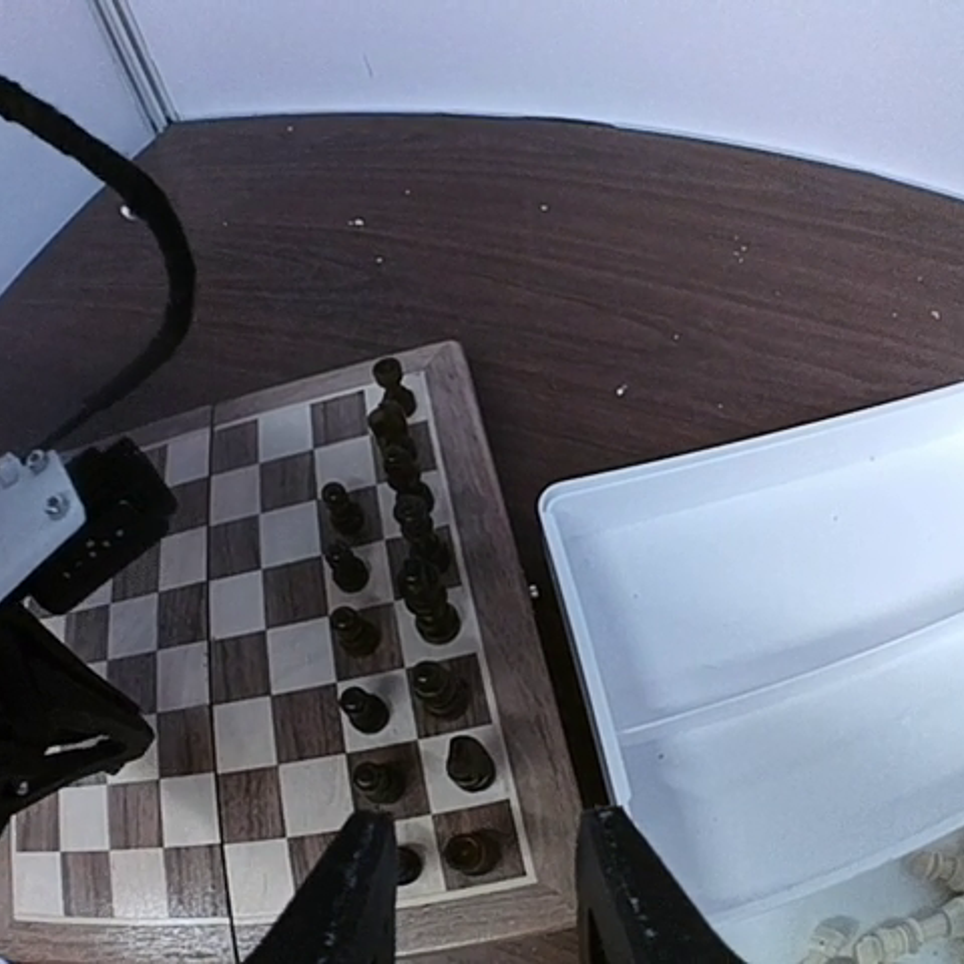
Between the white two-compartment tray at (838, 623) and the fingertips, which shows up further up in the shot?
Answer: the white two-compartment tray at (838, 623)
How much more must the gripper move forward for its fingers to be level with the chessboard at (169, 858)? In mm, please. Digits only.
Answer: 87
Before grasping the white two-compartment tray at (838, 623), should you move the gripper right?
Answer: yes
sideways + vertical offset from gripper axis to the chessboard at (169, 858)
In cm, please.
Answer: 12.9 left, 15.2 down
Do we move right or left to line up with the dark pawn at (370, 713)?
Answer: left
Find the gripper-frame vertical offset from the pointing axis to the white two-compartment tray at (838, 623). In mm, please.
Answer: 82 down
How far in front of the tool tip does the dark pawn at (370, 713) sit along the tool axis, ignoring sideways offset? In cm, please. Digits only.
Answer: 13.1
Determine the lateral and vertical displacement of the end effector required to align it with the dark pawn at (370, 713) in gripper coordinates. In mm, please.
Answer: 43 left, 98 down
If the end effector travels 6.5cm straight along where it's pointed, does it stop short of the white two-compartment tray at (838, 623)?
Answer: yes
